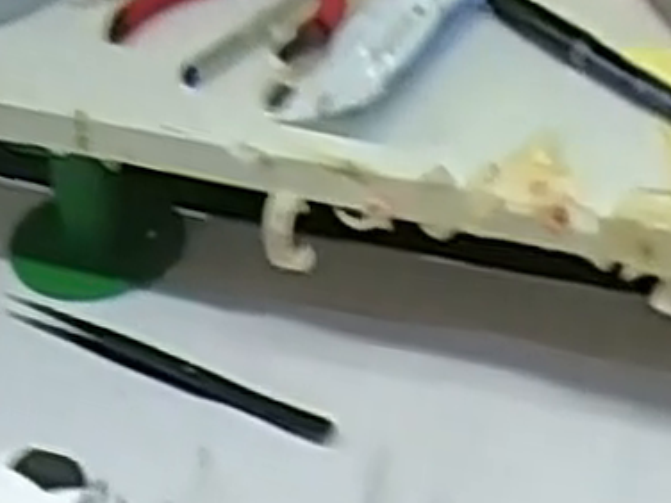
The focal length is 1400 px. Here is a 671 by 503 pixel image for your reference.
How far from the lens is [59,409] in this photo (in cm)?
47.4

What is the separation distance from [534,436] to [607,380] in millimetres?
35

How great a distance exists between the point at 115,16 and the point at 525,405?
0.652ft

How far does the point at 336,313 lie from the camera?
511 millimetres

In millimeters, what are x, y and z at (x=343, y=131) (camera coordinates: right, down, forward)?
(2, -38, 448)

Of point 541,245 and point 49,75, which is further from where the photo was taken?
point 49,75

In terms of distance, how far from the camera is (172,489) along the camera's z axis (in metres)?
0.454

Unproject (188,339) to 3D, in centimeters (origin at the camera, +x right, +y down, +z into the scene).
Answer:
(-5.3, 3.2, 50.0)

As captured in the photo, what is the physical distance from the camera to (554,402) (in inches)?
18.62

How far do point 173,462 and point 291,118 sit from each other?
0.119 m

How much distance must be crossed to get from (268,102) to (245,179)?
0.031 m

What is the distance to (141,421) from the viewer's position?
1.542 feet

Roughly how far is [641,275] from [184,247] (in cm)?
19.4

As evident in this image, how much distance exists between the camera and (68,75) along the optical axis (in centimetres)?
48.4

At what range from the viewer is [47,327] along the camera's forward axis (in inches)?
19.95

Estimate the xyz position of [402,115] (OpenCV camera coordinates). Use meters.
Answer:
(0.021, -0.043, 0.452)

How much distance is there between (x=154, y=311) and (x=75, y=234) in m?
0.045

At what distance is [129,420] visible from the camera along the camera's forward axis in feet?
1.543

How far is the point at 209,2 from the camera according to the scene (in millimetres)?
510
